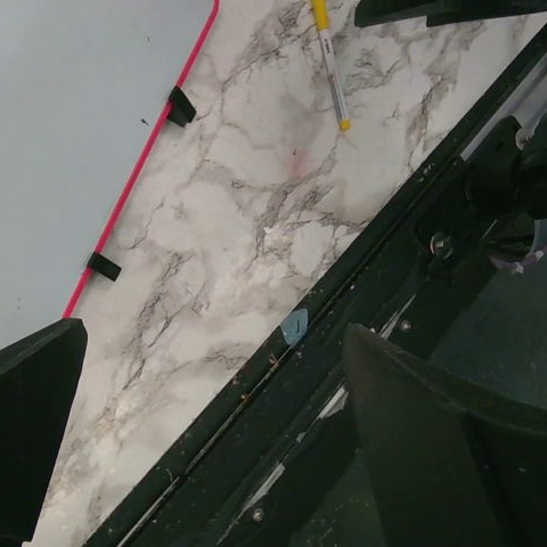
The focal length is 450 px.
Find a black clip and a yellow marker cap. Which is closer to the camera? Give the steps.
Black clip: pixel (182, 113), depth ~ 37.3 cm
Yellow marker cap: pixel (321, 22), depth ~ 44.3 cm
Comparison: 37.3 < 44.3
Closer: black clip
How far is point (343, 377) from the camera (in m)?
0.450
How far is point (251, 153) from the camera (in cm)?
42.3
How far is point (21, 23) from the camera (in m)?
0.278
